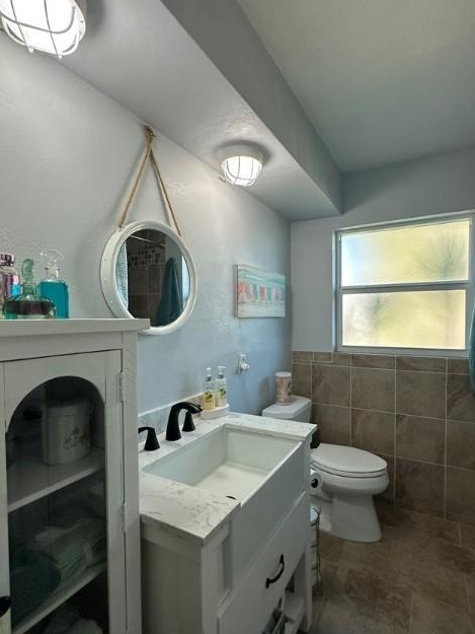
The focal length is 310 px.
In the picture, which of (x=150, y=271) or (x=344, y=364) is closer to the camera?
(x=150, y=271)

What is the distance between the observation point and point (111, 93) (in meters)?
1.14

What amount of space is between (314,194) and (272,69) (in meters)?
0.76

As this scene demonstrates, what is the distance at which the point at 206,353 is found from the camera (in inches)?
62.3

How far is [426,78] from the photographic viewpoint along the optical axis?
1.38 meters

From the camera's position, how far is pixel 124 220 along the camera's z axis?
118cm

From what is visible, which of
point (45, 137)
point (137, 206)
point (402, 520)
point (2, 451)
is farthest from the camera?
point (402, 520)

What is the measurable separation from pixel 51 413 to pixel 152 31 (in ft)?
3.33

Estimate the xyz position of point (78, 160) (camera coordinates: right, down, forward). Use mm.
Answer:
(-517, -510, 1063)

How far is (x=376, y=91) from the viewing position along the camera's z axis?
4.87 feet

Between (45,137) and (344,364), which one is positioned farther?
(344,364)

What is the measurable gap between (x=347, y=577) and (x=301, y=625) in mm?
397

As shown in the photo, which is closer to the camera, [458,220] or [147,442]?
[147,442]

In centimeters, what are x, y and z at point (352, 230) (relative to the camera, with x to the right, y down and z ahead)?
(90, -66, 234)

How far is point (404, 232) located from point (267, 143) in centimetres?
134

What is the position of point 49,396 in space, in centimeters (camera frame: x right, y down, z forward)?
(-39, 17, 66)

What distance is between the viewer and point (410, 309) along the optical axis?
84.4 inches

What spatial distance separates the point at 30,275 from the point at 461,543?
253cm

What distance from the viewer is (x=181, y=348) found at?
1447 mm

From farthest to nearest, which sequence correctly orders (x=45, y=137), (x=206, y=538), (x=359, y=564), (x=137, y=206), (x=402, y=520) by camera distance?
(x=402, y=520) > (x=359, y=564) > (x=137, y=206) > (x=45, y=137) > (x=206, y=538)

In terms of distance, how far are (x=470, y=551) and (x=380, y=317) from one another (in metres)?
1.51

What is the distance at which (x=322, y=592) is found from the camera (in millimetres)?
1438

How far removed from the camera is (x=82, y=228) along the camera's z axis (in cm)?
107
